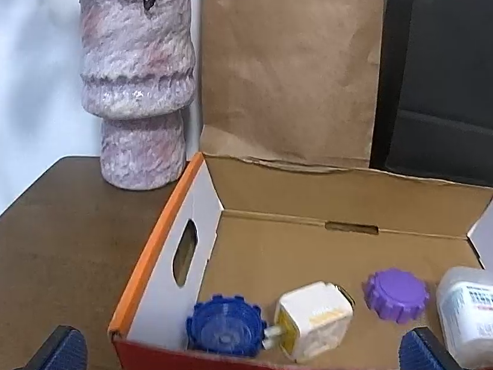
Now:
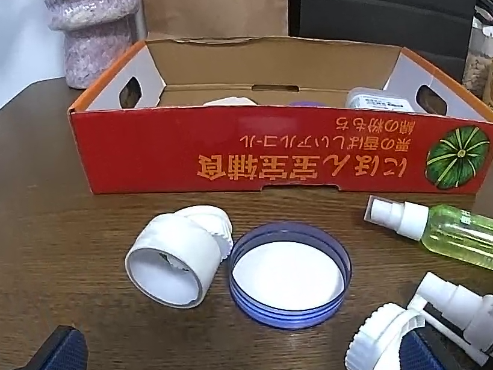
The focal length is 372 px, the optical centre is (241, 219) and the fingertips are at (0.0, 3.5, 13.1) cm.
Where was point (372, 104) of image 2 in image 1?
[477, 305]
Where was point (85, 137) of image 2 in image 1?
[129, 361]
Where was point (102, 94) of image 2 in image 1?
[152, 276]
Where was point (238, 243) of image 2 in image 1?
out of view
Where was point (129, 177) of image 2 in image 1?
out of view
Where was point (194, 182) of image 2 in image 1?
out of view
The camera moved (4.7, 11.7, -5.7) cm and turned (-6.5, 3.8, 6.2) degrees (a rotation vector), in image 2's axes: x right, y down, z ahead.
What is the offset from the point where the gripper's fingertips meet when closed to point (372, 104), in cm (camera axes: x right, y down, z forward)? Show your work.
In image 1: (477, 305)
Lens distortion: too large to triangulate
Depth: about 30.1 cm
Right of the camera: about 11.4 cm
Down from the camera: about -10.1 cm
From the fingertips = (right, down, depth) - fingertips = (11.4, -10.1, 30.1) - (0.0, 3.5, 13.1) = (11.4, -13.6, 17.0) cm
If I closed now, would that point be between the fingertips? no
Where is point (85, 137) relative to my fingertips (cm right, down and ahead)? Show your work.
In image 1: (129, 361)
Lens distortion: too large to triangulate
Depth: about 23.6 cm
Right of the camera: about -10.8 cm
Down from the camera: about -5.7 cm
From the fingertips = (right, down, depth) - fingertips = (-10.8, -5.7, 23.6) - (0.0, 3.5, 13.1) = (-10.8, -9.2, 10.5) cm
If I closed now, would that point be between the fingertips? no
